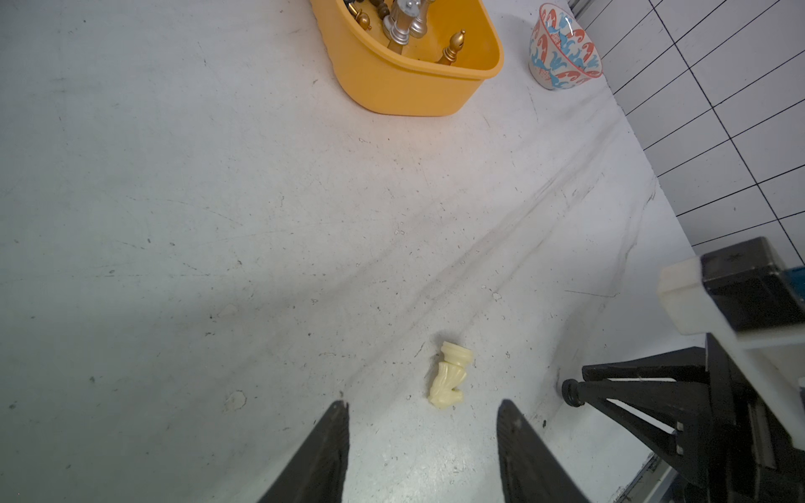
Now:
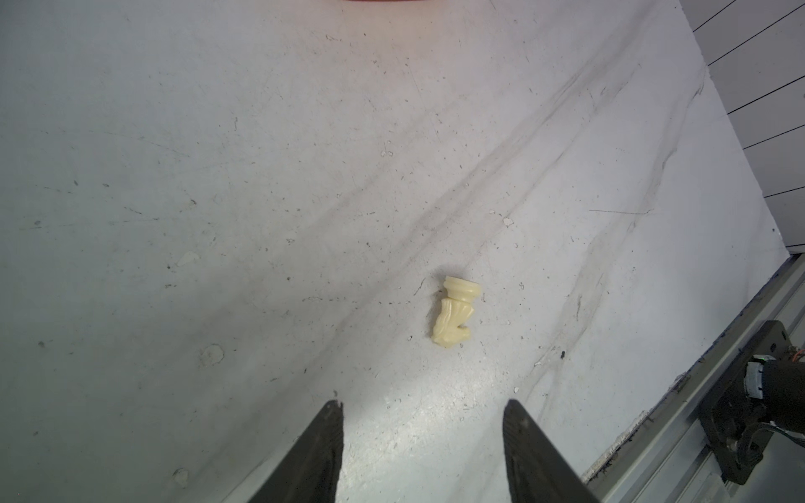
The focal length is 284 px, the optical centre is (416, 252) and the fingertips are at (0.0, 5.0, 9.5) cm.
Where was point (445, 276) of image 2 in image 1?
[442, 341]
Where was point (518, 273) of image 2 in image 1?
[505, 343]
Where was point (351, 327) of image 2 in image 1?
[359, 383]
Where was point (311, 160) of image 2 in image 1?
[338, 234]
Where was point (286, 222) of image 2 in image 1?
[313, 285]
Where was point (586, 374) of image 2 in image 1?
[566, 445]
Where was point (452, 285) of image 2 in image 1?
[448, 349]
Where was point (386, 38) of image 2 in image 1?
[404, 143]
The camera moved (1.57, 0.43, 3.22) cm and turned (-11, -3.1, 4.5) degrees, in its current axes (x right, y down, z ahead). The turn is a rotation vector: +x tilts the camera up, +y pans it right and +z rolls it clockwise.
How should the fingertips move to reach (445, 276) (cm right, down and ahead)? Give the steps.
Same point in image 1: (442, 341)
Lens distortion: small
Corrected for the turn = (442, 341) rotated by (11, 3.1, -4.5) degrees = (461, 282)
Parallax in x = 461 − 445 = 16 px
Pixels from centre = 461 − 416 = 45 px
Depth = (focal length × move right − pixels from centre × move ahead) ÷ parallax = (284 × 1.57 − 45 × 3.22) ÷ 16 = (445.88 − 144.9) ÷ 16 = 300.98 ÷ 16 = 18.8 cm
Right of the camera = (x − centre x) × depth ÷ focal length = (445 − 416) × 18.8 ÷ 284 = 1.9 cm
Down from the camera = (y − centre y) × depth ÷ focal length = (276 − 252) × 18.8 ÷ 284 = 1.6 cm
From the fingertips = (right, down, depth) − fingertips = (1.9, 1.6, 18.8) − (0.0, 5.0, 9.5) = (1.9, -3.4, 9.3) cm
Between the fingers? no
